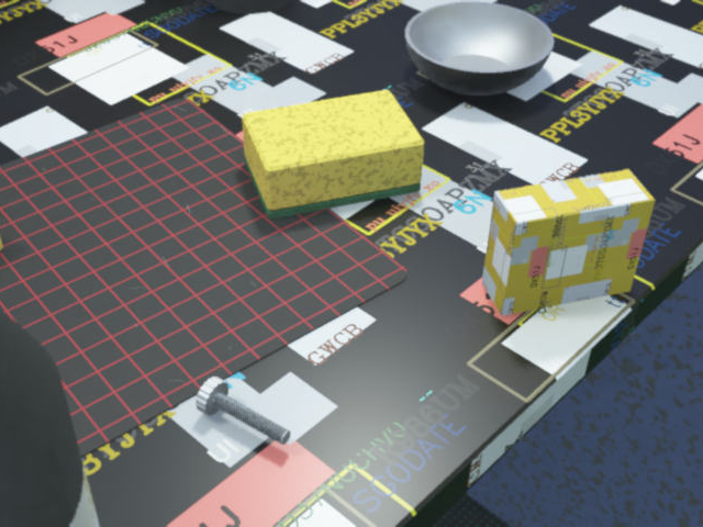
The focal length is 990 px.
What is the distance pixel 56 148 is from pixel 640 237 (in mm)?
391

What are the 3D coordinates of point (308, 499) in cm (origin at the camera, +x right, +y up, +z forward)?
(-2.0, -11.1, 46.4)

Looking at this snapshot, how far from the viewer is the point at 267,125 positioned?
63.1 centimetres

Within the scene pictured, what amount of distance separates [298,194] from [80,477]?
350 millimetres

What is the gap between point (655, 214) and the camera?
63.4cm

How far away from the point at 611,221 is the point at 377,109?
0.18 metres

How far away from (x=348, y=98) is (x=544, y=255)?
0.19 meters

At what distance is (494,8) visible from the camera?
775mm

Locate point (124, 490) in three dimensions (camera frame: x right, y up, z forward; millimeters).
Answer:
(-108, -108, 465)

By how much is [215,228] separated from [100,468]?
18.8 centimetres

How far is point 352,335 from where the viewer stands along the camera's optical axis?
547 mm

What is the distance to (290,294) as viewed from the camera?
569 mm

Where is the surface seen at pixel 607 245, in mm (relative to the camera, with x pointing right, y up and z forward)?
(141, 10, 547)

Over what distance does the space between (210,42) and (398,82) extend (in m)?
0.16

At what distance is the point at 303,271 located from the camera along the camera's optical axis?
23.01 inches

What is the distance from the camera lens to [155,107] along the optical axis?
0.72 metres

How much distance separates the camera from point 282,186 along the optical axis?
606mm

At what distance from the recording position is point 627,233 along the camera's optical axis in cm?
54.5
